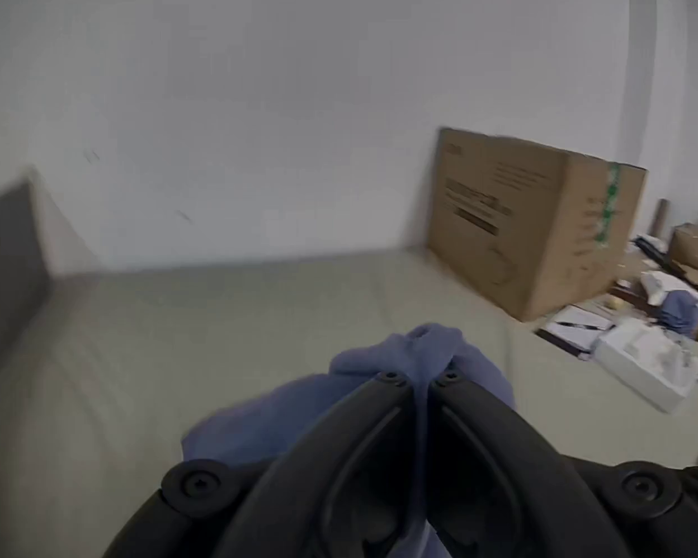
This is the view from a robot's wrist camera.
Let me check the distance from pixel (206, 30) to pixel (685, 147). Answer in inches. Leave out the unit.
125.5
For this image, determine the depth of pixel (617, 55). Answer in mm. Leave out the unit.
1043
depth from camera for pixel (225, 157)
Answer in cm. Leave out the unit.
92.4
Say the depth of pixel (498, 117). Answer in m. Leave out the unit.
1.097
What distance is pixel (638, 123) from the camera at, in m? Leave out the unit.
1.267
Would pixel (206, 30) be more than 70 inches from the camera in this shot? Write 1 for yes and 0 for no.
0
